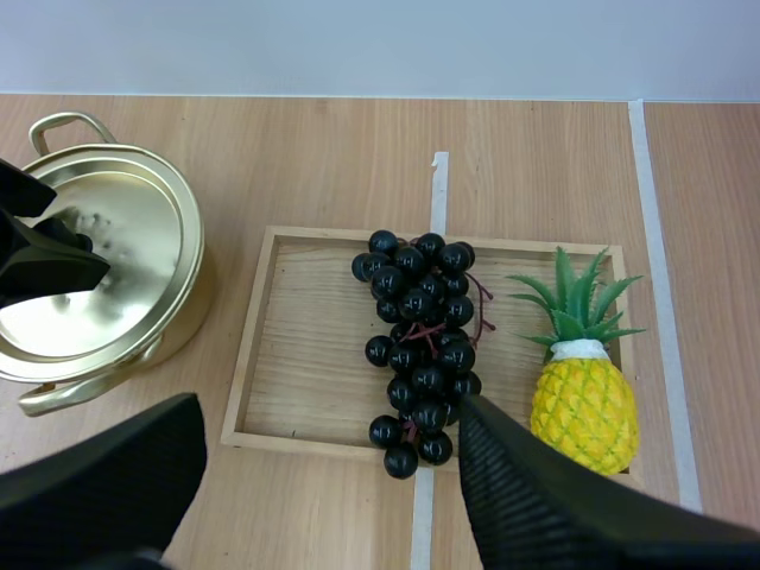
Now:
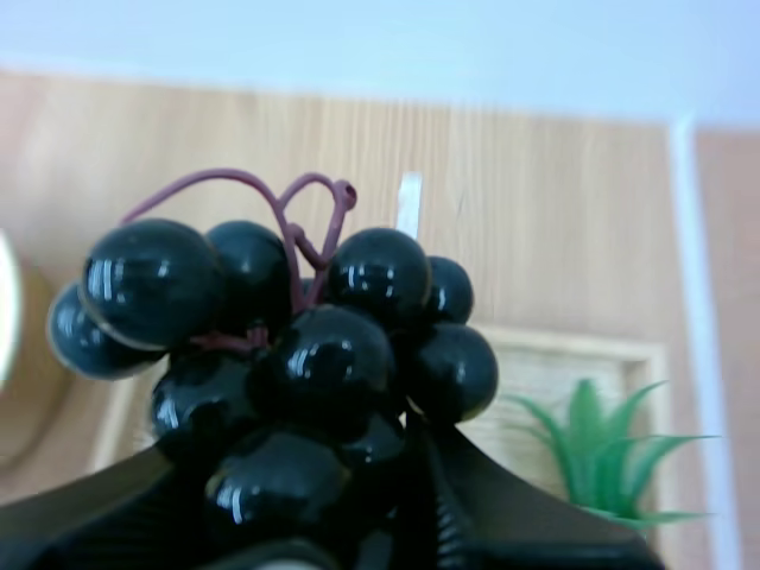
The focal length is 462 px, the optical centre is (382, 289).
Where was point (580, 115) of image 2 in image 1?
[561, 102]
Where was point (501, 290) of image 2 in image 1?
[509, 222]
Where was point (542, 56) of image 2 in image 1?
[528, 61]
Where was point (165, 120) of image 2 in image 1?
[264, 123]
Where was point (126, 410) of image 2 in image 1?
[261, 303]
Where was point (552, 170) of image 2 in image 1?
[542, 141]
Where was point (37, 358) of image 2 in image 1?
[206, 268]
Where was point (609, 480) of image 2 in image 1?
[579, 310]
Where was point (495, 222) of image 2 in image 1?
[503, 178]
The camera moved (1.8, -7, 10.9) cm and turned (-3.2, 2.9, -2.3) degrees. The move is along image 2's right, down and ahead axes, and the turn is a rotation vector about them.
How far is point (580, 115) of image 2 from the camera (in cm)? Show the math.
Match in image 1: (561, 102)
Lens distortion: small
Corrected for the turn = (561, 102) rotated by (3.2, -2.9, 2.3) degrees = (546, 82)
Disparity in x = 546 - 580 = -34 px
Pixels from centre = 546 - 382 = 164 px
Depth = (focal length × move right - pixels from centre × move ahead) / disparity = (462 × 1.8 - 164 × 10.9) / (-34) = (831.6 - 1787.6) / (-34) = -956 / (-34) = 28.1 cm
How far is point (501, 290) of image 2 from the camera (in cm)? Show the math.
Match in image 1: (509, 222)
Lens distortion: small
Corrected for the turn = (509, 222) rotated by (3.2, -2.9, 2.3) degrees = (488, 201)
Disparity in y = 201 - 290 = -89 px
Pixels from centre = 201 - 289 = -88 px
Depth = (focal length × move down - pixels from centre × move ahead) / disparity = (462 × (-7) - (-88) × 10.9) / (-89) = (-3234 - (-959.2)) / (-89) = -2274.8 / (-89) = 25.6 cm
